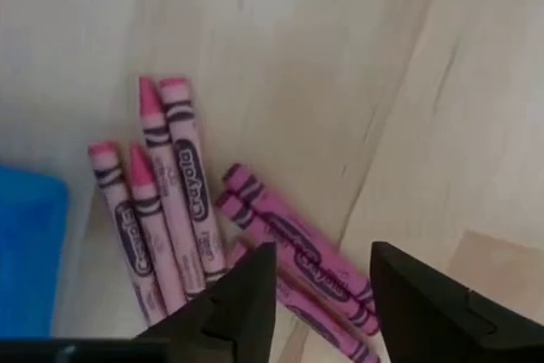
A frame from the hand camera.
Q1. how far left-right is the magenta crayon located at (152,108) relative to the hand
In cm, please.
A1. Left: 5.5 cm

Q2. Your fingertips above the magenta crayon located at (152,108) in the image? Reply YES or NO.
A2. NO

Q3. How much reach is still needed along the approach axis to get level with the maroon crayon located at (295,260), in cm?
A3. 2.9 cm

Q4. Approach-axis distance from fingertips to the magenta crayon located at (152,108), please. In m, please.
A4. 0.031 m

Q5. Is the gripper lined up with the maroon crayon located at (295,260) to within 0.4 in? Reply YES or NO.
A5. NO

